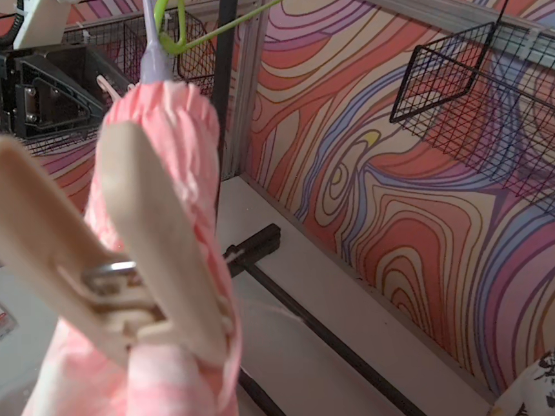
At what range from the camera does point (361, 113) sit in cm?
82.2

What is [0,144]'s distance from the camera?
59 mm

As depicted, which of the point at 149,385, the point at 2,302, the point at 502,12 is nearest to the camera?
the point at 149,385

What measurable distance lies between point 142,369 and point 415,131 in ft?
2.42

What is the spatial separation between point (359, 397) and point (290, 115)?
512mm

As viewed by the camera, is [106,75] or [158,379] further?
[106,75]

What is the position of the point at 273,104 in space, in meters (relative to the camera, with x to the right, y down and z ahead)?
(-0.018, -0.208, 0.966)

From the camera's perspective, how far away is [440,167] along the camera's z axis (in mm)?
757

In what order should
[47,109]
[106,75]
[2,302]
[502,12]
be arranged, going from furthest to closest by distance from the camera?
[2,302] → [502,12] → [106,75] → [47,109]

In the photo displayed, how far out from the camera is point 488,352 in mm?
784

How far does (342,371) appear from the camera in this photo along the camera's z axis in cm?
73.4

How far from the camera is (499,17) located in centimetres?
59.9

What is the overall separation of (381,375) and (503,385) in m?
0.18

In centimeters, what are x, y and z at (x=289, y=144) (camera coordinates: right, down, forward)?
(1.4, -12.8, 97.0)

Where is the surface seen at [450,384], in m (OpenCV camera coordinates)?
(0.250, 0.255, 0.769)

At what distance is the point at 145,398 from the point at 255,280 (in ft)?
2.51

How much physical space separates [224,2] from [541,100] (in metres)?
0.41

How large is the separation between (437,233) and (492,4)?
0.32 meters

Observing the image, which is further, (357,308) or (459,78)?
(357,308)

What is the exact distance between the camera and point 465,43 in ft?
2.20

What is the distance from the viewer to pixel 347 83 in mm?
824

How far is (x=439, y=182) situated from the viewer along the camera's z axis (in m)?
0.76

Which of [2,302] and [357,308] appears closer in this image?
[2,302]
